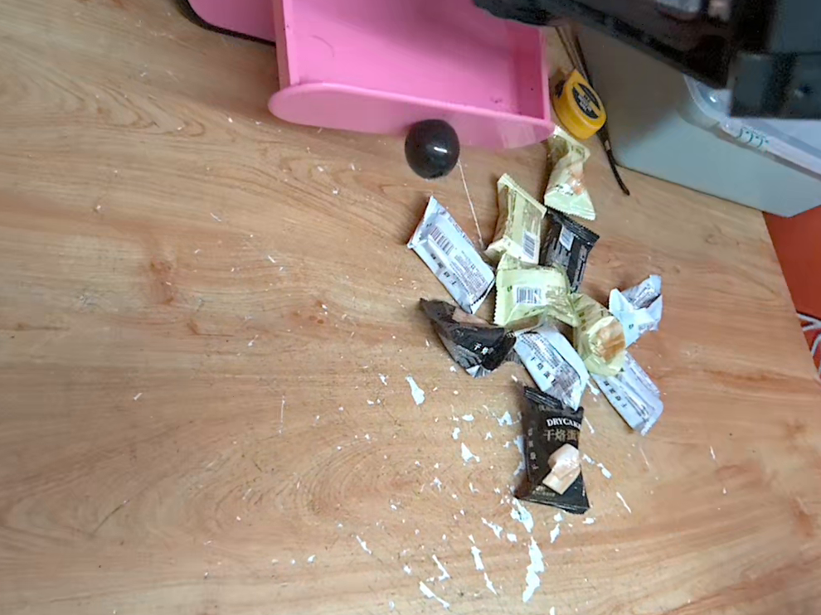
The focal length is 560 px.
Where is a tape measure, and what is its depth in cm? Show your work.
Pixel: (578, 108)
Edges: (560, 83), (595, 133)
Apparent size = sqrt((595 - 560)^2 + (133 - 83)^2) = 61 px
Physical size ≈ 5.9 cm
Depth = focal length * physical size / apparent size = 560 * 5.9 / 61 = 54.2 cm
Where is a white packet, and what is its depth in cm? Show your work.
Pixel: (440, 243)
Edges: (421, 221), (486, 295)
Apparent size = sqrt((486 - 421)^2 + (295 - 221)^2) = 98 px
Physical size ≈ 6.9 cm
Depth = focal length * physical size / apparent size = 560 * 6.9 / 98 = 39.4 cm
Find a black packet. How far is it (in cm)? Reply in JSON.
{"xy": [551, 418], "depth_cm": 39.4}
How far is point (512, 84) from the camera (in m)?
0.362
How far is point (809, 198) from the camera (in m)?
0.740
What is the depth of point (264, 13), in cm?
36.3
